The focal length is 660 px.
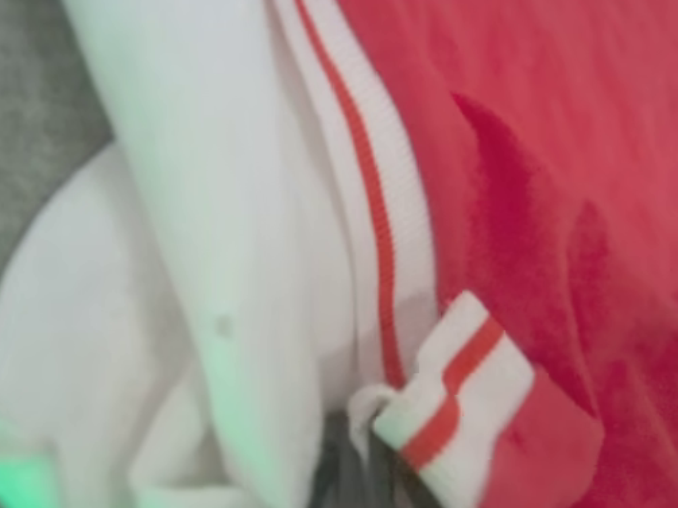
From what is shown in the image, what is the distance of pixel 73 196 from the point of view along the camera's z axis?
9.1cm

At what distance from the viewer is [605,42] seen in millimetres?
183

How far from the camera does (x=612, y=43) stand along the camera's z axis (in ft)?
0.606

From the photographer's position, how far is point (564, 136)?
154 mm

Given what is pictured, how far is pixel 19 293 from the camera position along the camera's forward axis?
0.277 feet

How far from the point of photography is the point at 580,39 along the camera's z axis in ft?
0.571

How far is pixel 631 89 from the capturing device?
0.186m

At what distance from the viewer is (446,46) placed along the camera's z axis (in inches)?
5.26

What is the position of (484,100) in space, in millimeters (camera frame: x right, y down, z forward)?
(30, -31, 137)

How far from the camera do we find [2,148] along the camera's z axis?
8.9 centimetres
